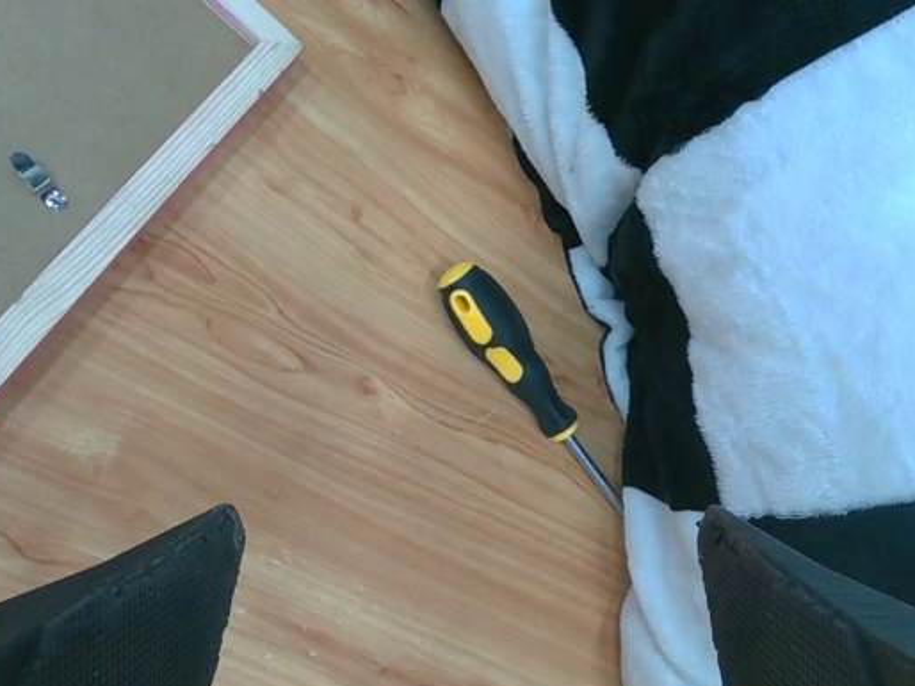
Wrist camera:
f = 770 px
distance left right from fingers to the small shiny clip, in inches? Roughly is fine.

left: 7 inches

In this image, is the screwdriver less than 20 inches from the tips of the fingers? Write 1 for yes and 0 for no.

1

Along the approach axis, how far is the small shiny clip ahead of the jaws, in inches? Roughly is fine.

7 inches

